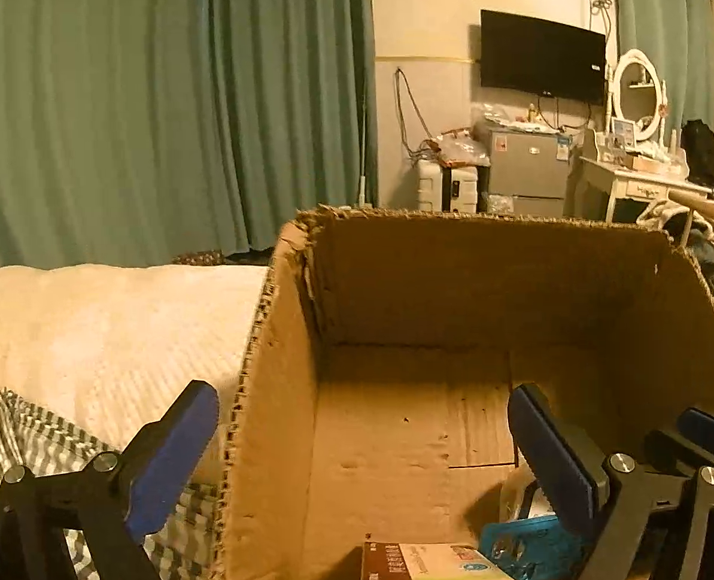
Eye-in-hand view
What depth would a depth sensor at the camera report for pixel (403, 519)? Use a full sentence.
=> From the look of it, pixel (403, 519) is 22 centimeters from the camera.
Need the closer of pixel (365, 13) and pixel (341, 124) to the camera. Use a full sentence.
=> Of pixel (365, 13) and pixel (341, 124), nearest the camera position is pixel (365, 13).
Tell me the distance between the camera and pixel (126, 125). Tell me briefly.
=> Looking through the camera, pixel (126, 125) is about 114 centimeters away.
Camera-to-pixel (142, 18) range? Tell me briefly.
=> The distance between the lens and pixel (142, 18) is 106 centimeters.
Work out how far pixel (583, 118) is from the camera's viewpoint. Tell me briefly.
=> Pixel (583, 118) is at a depth of 158 centimeters.
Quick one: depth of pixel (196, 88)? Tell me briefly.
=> The distance from the camera to pixel (196, 88) is 162 centimeters.
